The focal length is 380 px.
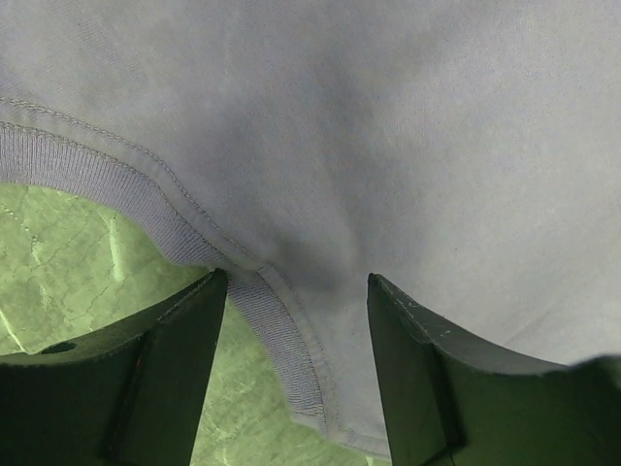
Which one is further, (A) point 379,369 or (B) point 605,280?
(B) point 605,280

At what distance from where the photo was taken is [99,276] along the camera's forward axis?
14.2 cm

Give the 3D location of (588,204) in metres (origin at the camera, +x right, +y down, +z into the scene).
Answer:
(0.131, -0.015, 0.176)

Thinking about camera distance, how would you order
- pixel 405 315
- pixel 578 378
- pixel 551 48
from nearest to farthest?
pixel 578 378
pixel 405 315
pixel 551 48

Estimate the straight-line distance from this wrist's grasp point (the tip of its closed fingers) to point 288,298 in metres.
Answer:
0.01

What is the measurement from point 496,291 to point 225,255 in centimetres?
13.0

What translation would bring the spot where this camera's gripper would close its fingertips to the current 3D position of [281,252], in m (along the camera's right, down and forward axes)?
(-0.005, -0.011, 0.003)

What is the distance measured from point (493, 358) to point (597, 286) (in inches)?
6.80

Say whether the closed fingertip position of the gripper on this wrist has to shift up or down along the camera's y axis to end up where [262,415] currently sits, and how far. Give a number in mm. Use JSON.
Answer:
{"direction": "down", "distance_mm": 69}

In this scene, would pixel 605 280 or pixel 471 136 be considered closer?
pixel 471 136

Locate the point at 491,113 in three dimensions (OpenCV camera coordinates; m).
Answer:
(0.072, -0.049, 0.150)

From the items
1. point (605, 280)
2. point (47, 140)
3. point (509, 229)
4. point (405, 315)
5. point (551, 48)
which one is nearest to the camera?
point (405, 315)

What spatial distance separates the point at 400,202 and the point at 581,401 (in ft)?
0.40

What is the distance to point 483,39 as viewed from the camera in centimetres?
13.9

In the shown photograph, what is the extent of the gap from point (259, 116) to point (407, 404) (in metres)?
0.10

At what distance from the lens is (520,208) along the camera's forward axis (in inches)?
6.64

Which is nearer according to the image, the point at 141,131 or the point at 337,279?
the point at 141,131

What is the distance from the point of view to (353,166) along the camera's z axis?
14.6cm

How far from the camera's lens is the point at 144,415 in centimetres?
8.0

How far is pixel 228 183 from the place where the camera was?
0.14 m

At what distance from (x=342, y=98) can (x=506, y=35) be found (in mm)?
67

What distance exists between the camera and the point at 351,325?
173 mm

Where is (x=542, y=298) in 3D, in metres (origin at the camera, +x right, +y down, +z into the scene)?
(0.119, 0.032, 0.191)

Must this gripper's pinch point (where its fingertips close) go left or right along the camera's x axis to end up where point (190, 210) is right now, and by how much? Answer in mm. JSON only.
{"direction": "left", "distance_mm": 37}

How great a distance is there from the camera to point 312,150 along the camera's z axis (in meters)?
0.14

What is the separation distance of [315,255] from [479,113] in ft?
0.28

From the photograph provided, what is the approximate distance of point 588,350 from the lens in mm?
213
